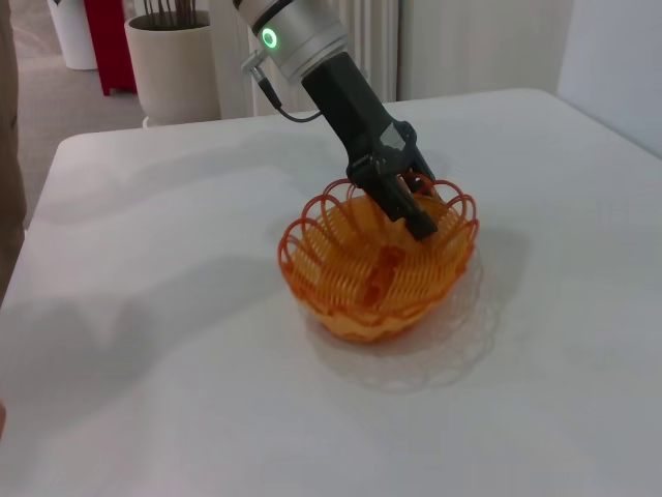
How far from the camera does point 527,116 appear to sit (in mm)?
720

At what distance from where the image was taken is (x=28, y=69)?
8.751 ft

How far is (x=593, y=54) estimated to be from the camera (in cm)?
70.7

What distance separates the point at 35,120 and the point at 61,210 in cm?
182.9

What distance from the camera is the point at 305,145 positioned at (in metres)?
0.665

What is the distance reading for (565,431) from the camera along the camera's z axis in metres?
0.330

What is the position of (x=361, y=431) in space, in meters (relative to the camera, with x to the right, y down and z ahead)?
(0.013, 0.096, 0.334)

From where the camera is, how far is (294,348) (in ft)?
1.281

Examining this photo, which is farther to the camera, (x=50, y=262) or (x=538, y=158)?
(x=538, y=158)

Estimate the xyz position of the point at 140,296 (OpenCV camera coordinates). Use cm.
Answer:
(-13.8, 3.3, 44.0)

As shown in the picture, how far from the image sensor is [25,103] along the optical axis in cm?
230.5

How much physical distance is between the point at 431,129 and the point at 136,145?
321mm

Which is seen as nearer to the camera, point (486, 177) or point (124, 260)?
point (124, 260)

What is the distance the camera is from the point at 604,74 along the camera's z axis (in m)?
0.692

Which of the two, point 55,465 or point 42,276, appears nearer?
point 55,465

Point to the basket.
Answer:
[372, 269]

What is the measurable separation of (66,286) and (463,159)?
1.246ft

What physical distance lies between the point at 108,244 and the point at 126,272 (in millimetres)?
49
